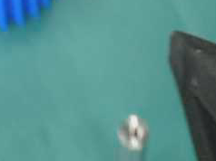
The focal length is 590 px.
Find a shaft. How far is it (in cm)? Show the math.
Position in the image: (130, 154)
Endpoints: (117, 150), (143, 155)
Apparent size = sqrt((143 - 117)**2 + (155 - 150)**2) = 26 px
Physical size ~ 1.0 cm
Distance from the camera = focal length * physical size / apparent size = 590 * 1.0 / 26 = 22.7 cm
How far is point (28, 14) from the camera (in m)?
0.324
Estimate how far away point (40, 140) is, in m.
0.278
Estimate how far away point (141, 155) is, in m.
0.231
